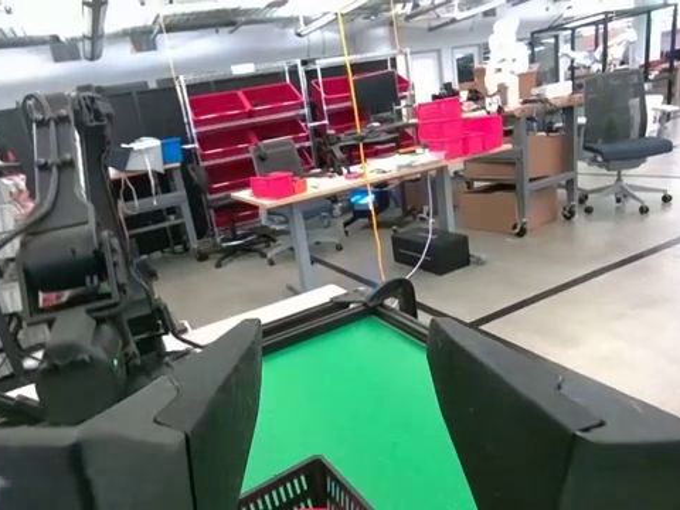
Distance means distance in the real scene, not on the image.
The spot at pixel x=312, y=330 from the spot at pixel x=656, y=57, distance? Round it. 521 cm.
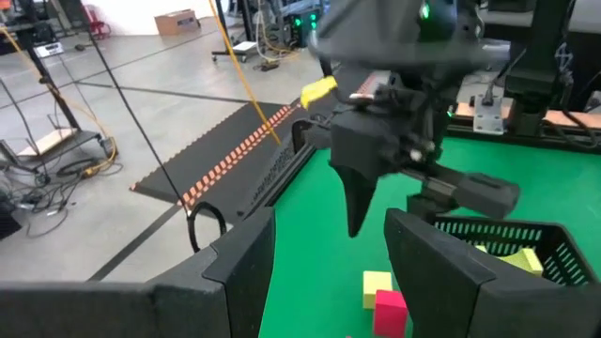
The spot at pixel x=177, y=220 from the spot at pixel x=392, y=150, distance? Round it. 173 cm.
